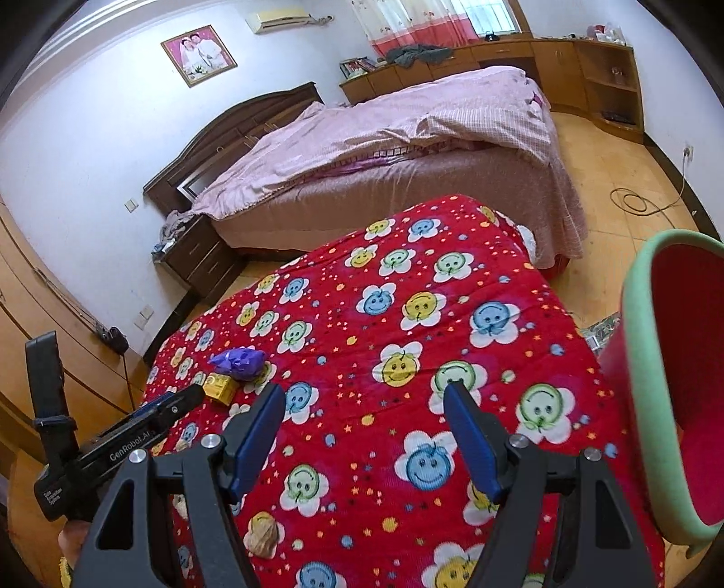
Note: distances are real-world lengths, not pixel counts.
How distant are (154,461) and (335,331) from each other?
0.192 m

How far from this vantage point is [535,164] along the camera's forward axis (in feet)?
1.639

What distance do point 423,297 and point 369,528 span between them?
0.579 feet

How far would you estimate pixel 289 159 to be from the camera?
120.9cm

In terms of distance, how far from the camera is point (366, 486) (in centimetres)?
14.8

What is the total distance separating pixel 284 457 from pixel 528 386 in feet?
0.575

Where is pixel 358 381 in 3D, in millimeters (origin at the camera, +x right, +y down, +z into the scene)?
(-3, 50, 202)

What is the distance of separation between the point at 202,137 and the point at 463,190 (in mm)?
2120

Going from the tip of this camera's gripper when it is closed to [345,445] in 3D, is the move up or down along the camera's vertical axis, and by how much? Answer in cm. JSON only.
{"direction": "down", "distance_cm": 5.2}

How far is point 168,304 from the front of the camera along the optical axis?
5.708 ft

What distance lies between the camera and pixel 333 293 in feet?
0.927

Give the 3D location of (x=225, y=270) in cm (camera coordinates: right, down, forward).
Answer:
(-95.1, -30.7, 174.4)

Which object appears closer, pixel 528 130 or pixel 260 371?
pixel 260 371

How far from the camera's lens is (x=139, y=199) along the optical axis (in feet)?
4.580

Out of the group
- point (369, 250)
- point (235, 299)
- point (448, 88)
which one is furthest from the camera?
point (448, 88)

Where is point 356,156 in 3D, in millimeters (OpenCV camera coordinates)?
(-21, -531, 826)

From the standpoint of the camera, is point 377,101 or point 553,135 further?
point 377,101

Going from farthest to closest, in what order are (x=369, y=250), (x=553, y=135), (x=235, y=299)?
(x=553, y=135), (x=235, y=299), (x=369, y=250)

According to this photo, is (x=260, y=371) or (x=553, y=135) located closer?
(x=260, y=371)

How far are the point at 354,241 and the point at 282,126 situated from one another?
2.513 metres

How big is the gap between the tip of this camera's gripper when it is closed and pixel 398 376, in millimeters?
66

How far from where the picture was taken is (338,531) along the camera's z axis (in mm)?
134

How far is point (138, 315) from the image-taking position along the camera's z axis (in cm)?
155.6

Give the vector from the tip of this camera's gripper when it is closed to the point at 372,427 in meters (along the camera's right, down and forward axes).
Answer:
(0.005, 0.038, 0.045)

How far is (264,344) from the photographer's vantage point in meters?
0.279

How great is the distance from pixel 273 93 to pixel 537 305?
295.2 cm

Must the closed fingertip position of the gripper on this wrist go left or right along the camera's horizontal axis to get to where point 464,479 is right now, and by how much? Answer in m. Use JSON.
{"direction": "right", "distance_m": 0.055}
